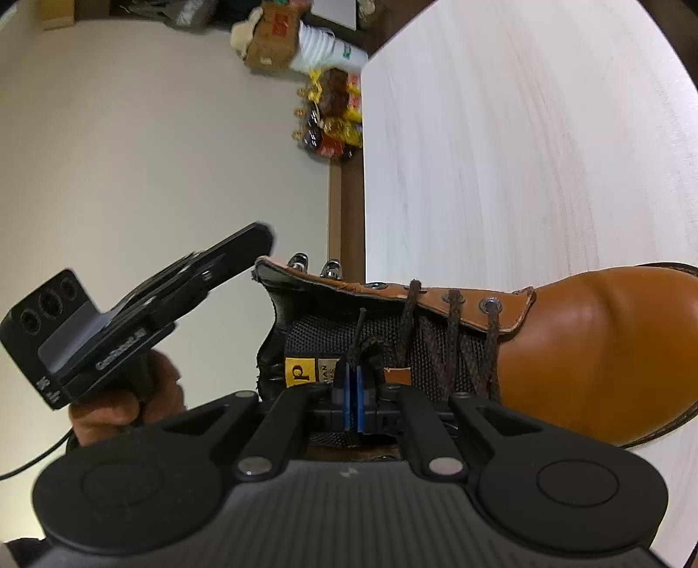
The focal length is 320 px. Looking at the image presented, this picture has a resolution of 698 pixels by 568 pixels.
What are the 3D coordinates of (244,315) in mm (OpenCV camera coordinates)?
(-507, 78, 1505)

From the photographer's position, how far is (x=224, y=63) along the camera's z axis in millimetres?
1465

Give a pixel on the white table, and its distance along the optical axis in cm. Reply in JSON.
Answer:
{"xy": [502, 153], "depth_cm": 25.2}

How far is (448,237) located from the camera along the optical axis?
312 millimetres

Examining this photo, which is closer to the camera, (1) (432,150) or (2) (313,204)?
(1) (432,150)

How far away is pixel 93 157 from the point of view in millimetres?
1110

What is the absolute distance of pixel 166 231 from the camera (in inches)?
52.42

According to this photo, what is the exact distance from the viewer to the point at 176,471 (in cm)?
5.1

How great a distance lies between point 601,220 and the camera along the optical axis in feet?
0.583

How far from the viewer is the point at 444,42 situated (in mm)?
300

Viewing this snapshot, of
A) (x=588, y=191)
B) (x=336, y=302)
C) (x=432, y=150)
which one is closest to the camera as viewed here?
(x=336, y=302)

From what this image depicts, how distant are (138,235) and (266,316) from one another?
74.6 centimetres

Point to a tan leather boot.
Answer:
(589,350)

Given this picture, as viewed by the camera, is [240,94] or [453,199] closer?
[453,199]

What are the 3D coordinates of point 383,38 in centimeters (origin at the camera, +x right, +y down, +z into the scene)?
(20.2, -154.6, 147.2)

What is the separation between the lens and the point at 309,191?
174.1cm

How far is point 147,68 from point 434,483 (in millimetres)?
2124

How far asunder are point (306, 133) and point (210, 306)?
3.454 ft

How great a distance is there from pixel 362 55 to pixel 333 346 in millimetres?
2126
